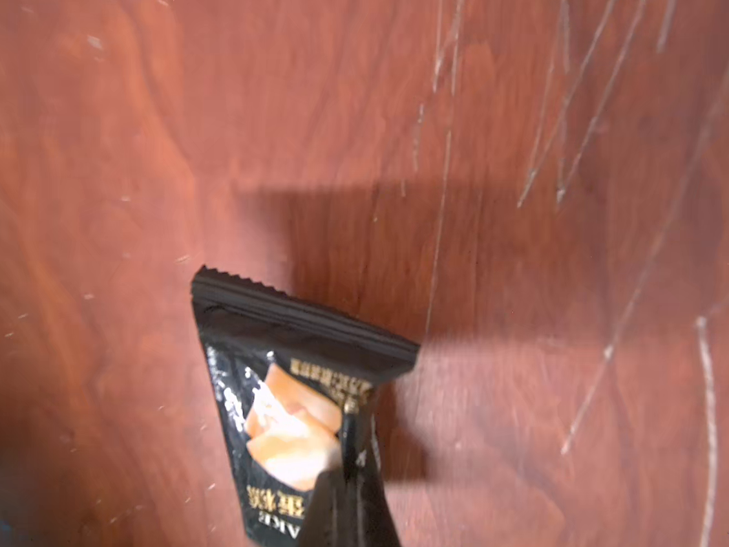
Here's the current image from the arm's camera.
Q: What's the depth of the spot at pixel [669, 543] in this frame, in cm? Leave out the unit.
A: 11.6
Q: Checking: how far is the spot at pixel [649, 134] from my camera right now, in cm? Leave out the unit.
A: 8.3
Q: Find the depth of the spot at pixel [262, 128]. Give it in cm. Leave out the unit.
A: 10.0
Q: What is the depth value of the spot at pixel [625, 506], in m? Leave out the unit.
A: 0.115
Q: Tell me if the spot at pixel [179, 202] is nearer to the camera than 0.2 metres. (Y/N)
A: Y
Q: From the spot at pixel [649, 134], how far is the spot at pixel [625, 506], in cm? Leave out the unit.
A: 8.6
